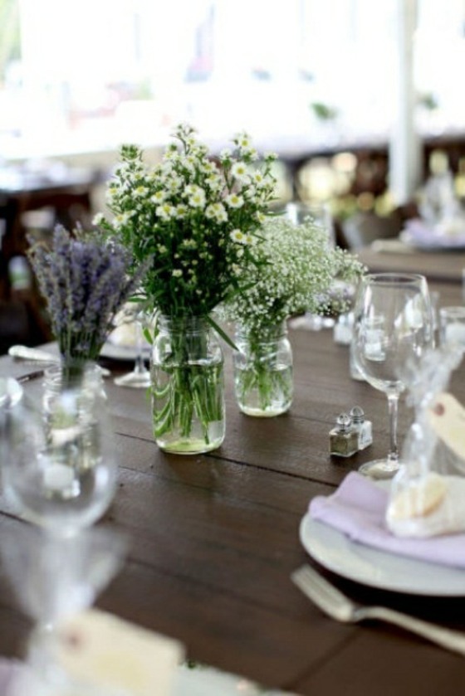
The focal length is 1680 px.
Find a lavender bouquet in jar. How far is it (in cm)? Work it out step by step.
Location: (82, 291)
Edges: (77, 376), (82, 231)
Size in the image = sqrt((82 - 77)**2 + (376 - 231)**2) = 145 px
Actual size ~ 15.3 cm
Depth = focal length * actual size / size in the image = 1680 * 15.3 / 145 = 177.3 cm
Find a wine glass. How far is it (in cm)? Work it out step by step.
Location: (390, 343)
Edges: (380, 477), (395, 274)
Size in the image = sqrt((395 - 380)**2 + (477 - 274)**2) = 204 px
Actual size ~ 22.8 cm
Depth = focal length * actual size / size in the image = 1680 * 22.8 / 204 = 187.8 cm
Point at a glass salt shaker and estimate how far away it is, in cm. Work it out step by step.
Location: (344, 437)
Edges: (343, 456), (344, 413)
Size in the image = sqrt((344 - 343)**2 + (456 - 413)**2) = 43 px
Actual size ~ 5.0 cm
Depth = focal length * actual size / size in the image = 1680 * 5.0 / 43 = 195.3 cm
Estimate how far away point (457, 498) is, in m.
1.633
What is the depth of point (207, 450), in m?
1.959
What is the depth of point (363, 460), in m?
1.918
